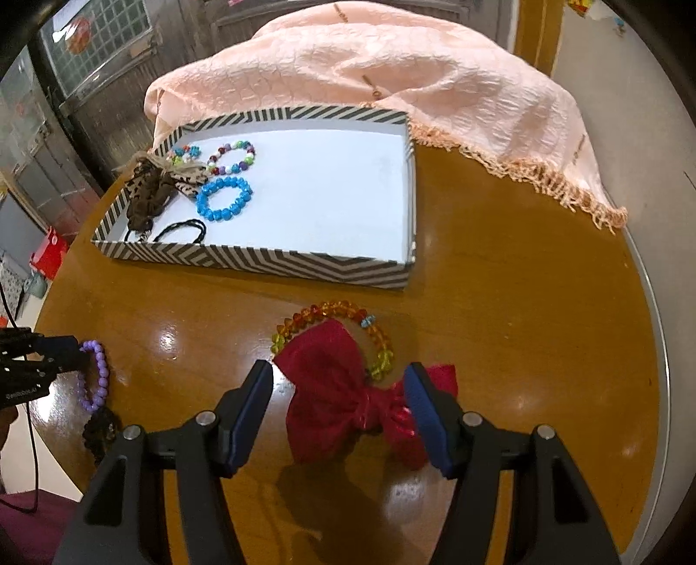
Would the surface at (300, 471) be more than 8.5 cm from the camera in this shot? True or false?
True.

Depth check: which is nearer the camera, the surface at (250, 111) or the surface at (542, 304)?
The nearer to the camera, of the surface at (250, 111) and the surface at (542, 304), is the surface at (542, 304).

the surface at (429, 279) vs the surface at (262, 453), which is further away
Between the surface at (429, 279) and the surface at (262, 453), the object deeper in the scene is the surface at (429, 279).

